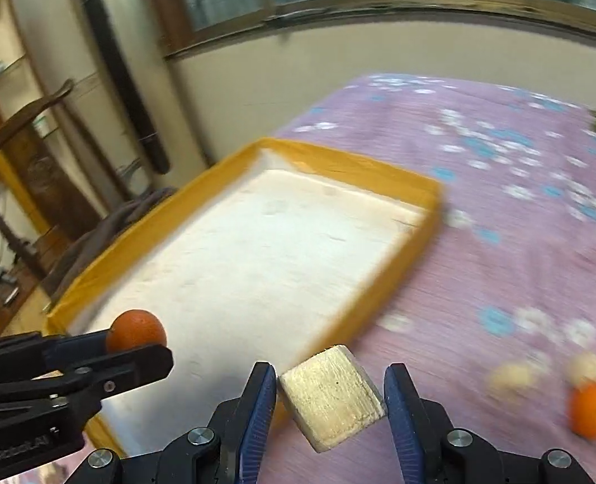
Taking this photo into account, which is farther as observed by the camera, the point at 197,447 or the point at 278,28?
the point at 278,28

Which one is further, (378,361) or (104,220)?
(104,220)

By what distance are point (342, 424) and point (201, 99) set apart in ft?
6.765

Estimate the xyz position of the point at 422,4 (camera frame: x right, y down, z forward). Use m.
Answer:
(0.420, -0.880, 0.966)

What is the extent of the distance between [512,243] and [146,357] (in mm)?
276

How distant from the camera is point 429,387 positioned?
18.5 cm

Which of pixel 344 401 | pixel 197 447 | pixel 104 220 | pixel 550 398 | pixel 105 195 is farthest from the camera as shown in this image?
pixel 105 195

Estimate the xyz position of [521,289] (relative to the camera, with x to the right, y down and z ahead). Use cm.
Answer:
(16.4, 3.1, 21.4)

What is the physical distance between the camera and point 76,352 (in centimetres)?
15.0

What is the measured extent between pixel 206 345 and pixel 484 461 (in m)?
0.224

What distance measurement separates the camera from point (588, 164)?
305mm

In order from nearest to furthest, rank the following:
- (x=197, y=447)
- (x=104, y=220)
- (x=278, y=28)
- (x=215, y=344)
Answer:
(x=197, y=447)
(x=215, y=344)
(x=104, y=220)
(x=278, y=28)

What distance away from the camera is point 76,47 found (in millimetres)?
1349

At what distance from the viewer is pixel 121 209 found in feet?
2.871

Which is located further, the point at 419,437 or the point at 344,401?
the point at 344,401

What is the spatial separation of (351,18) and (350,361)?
4.601 ft

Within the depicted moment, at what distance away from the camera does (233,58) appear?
60.72 inches

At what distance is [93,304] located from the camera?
0.295 m

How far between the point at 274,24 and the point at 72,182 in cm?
104.0

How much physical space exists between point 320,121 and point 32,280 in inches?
60.18

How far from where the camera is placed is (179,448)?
6.6 centimetres

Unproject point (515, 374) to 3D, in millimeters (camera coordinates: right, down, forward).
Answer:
(120, 70, 151)

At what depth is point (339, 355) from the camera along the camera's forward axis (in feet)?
0.360
